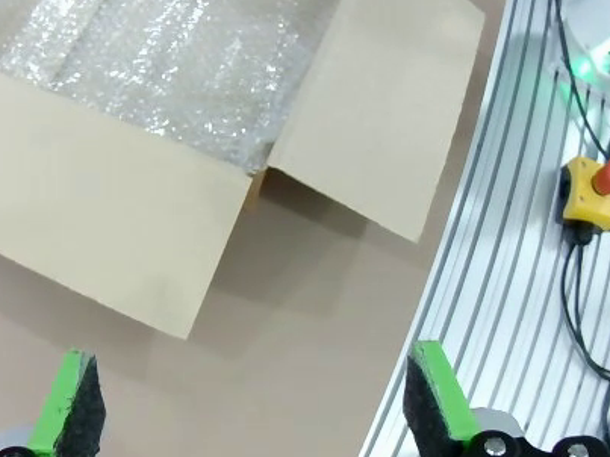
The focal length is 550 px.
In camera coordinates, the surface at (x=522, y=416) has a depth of 60.5 cm.
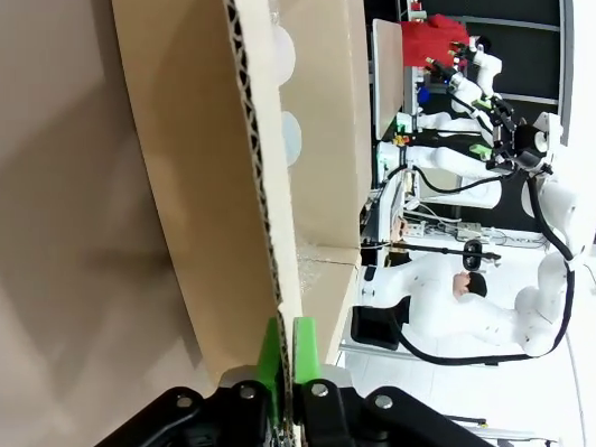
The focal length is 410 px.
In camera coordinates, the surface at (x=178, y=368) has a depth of 31.8 cm.
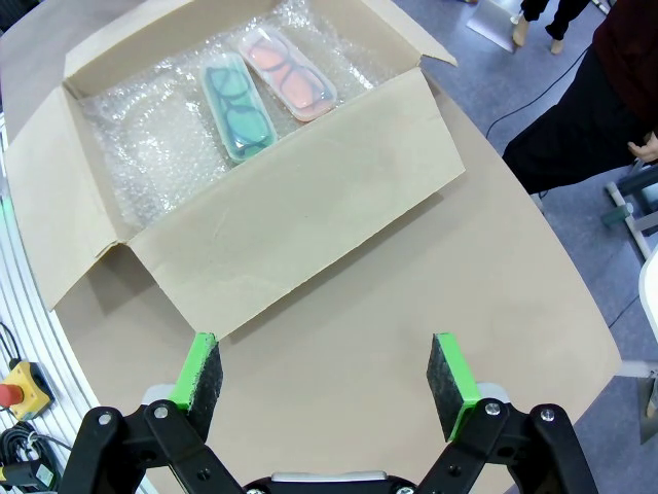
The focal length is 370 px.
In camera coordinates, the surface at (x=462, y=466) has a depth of 7.1 cm.
